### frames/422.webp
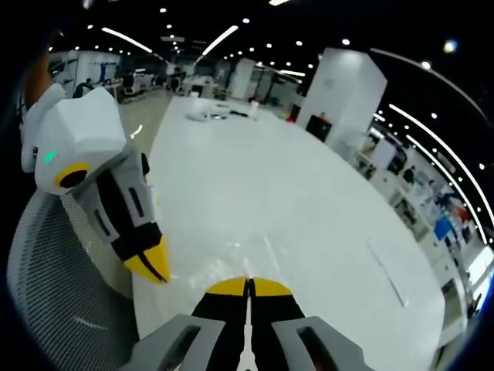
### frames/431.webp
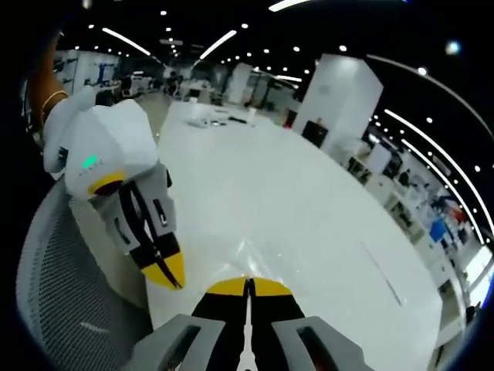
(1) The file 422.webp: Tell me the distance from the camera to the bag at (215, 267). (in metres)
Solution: Around 0.230 m.
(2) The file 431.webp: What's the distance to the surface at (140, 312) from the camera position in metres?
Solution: Around 0.140 m.
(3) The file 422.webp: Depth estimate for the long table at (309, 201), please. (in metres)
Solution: Around 0.444 m.
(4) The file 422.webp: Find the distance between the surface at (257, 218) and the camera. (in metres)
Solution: Around 0.334 m.
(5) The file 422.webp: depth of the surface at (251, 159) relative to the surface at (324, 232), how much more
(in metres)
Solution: Around 0.155 m.
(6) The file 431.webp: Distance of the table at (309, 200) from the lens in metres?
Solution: Around 0.499 m.
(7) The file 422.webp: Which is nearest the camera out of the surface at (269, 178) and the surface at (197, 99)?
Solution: The surface at (269, 178).
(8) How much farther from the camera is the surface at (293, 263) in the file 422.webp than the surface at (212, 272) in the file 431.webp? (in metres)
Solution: 0.042 m.
